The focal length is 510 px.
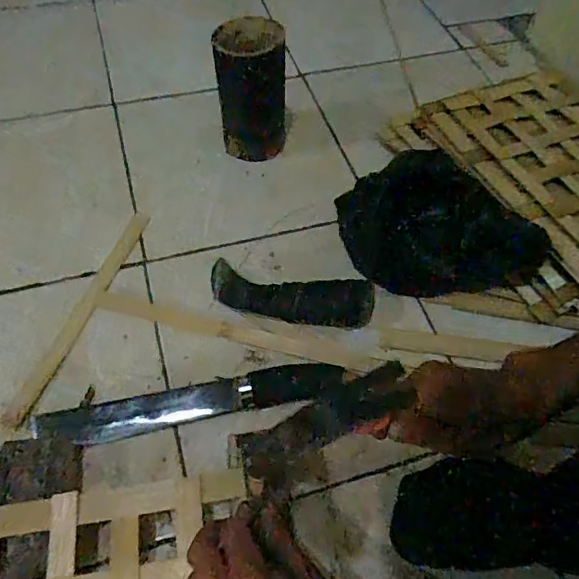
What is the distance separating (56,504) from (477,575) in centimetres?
35.4

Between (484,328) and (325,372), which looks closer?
(325,372)

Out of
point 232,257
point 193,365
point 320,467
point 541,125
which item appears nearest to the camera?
point 320,467

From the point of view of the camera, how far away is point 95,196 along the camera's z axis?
0.644 m

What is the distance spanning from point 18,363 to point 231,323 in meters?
0.224

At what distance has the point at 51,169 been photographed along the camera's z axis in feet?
2.155

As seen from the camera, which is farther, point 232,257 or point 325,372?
point 232,257

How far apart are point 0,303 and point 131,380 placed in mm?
181

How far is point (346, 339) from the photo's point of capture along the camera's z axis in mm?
563

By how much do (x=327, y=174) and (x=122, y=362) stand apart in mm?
370

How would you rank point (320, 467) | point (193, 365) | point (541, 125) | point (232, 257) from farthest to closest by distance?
point (541, 125) > point (232, 257) > point (193, 365) > point (320, 467)

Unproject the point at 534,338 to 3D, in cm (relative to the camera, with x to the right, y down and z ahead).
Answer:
(27.2, 5.4, 57.3)

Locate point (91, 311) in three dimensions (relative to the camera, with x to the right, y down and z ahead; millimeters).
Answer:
(-218, 24, 560)

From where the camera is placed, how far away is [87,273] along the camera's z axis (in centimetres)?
59.1

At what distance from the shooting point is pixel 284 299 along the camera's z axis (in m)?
0.572

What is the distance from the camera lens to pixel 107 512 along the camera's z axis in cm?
41.8

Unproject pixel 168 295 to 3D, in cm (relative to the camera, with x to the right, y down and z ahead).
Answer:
(-13.6, 0.6, 57.4)

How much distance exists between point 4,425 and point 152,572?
0.706 feet

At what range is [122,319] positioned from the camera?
0.557 metres

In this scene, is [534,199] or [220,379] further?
[534,199]

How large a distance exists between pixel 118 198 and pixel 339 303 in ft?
1.016

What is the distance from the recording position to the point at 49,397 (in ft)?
1.688

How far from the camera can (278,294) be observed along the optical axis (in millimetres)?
574
